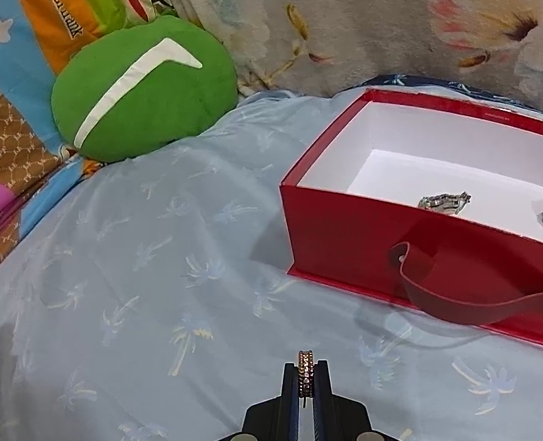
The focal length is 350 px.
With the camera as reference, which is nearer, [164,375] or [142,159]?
[164,375]

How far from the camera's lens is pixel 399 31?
46.4cm

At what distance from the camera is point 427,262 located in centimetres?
21.0

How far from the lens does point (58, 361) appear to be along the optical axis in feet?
0.87

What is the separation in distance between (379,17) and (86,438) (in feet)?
2.07

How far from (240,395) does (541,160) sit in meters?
0.42

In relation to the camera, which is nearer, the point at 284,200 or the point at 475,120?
the point at 284,200

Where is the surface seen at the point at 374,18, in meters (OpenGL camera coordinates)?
(0.149, 0.329, -0.465)

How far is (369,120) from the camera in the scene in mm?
420

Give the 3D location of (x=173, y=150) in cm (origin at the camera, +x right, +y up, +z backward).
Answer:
(-17.0, 12.5, -57.8)

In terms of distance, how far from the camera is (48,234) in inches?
18.09

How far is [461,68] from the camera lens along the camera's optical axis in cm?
45.7

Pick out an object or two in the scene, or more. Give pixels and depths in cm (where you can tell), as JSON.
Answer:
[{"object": "silver bracelet", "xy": [445, 202]}, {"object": "open red box", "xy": [472, 272], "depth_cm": 20.5}]

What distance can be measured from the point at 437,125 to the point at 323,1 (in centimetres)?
28.4

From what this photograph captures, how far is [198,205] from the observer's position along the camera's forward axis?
0.42m

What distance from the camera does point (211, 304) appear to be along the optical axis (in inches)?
11.40

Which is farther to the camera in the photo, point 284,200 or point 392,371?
point 284,200

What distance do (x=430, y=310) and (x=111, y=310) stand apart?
0.28 metres
